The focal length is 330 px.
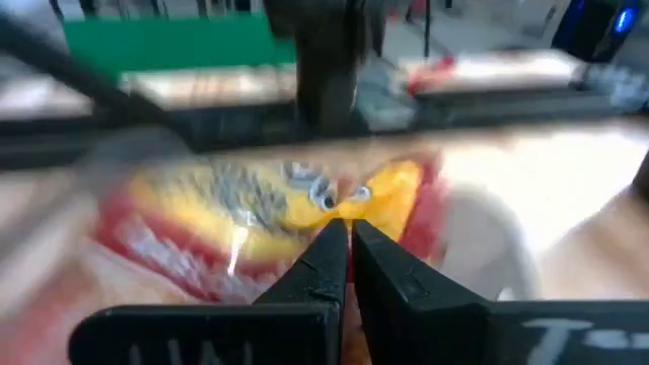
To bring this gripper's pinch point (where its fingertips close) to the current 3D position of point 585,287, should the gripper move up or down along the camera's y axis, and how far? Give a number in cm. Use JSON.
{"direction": "down", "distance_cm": 4.1}

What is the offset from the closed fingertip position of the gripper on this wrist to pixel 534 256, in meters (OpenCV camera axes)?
(0.119, 0.027, 0.093)

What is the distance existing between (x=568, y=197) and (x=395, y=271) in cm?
23.9

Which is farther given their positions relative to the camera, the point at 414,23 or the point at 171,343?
the point at 414,23

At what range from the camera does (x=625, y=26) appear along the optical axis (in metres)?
2.218

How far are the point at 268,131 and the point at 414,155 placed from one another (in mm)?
118

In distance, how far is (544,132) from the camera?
0.307m

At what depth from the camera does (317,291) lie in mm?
63

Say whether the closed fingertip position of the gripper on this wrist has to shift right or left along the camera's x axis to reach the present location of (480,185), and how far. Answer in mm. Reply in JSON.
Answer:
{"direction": "right", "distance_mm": 107}

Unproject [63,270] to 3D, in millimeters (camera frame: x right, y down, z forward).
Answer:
(-139, 47, 176)

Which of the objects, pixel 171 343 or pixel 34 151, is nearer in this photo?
pixel 171 343

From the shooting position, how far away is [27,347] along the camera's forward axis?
146 mm

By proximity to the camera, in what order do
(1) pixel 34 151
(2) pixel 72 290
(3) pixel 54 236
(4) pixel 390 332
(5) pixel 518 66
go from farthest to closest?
(5) pixel 518 66 → (1) pixel 34 151 → (3) pixel 54 236 → (2) pixel 72 290 → (4) pixel 390 332

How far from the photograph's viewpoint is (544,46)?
109.08 inches

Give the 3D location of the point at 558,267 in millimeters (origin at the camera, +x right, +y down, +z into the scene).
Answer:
(140, 51, 197)

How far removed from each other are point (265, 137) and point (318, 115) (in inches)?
1.85

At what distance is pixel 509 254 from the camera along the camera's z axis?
20.2 centimetres

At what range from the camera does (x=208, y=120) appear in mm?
271

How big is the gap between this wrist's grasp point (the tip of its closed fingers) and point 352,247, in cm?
1.4

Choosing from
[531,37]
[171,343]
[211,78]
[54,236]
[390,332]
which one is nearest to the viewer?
[171,343]

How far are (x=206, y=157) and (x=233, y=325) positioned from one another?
231mm

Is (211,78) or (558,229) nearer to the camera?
(558,229)

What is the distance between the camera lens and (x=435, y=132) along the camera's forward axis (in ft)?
0.983

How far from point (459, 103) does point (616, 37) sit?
112.76 inches

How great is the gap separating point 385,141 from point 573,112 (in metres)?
0.196

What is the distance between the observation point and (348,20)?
0.242 meters

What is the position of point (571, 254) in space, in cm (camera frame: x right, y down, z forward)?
(15.3, 4.5, 20.4)
